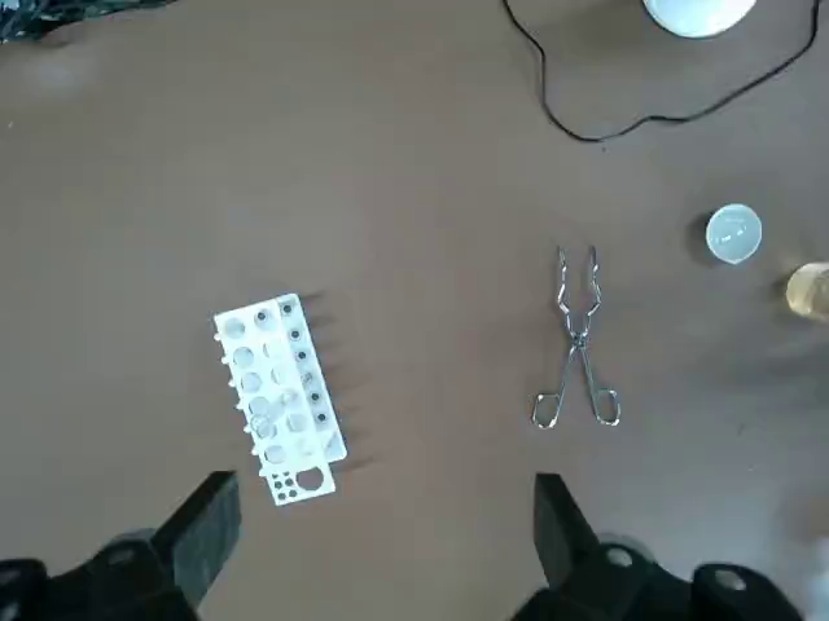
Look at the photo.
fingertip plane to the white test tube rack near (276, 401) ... 37.5 cm.
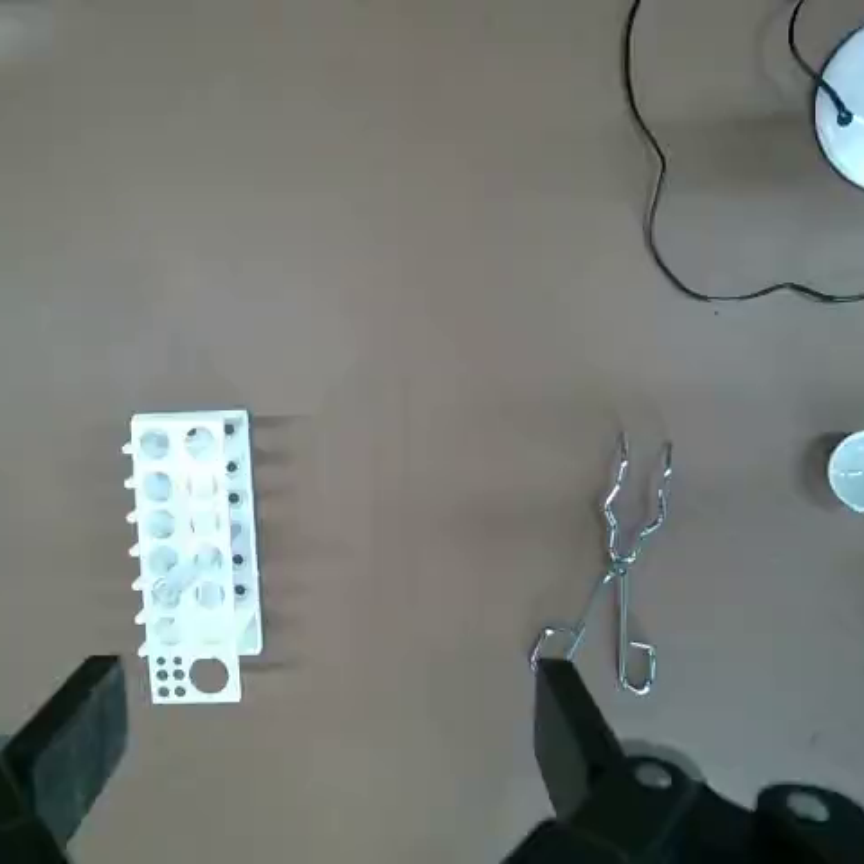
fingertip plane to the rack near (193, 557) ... 36.4 cm.
